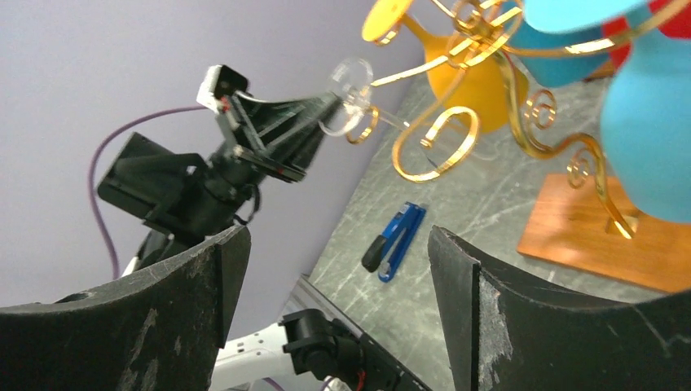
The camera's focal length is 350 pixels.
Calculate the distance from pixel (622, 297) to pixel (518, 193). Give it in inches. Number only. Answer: 7.6
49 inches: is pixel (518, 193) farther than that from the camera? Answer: Nope
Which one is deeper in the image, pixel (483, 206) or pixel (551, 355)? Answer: pixel (483, 206)
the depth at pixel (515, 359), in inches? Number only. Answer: 2.8
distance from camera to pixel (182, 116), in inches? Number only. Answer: 26.0
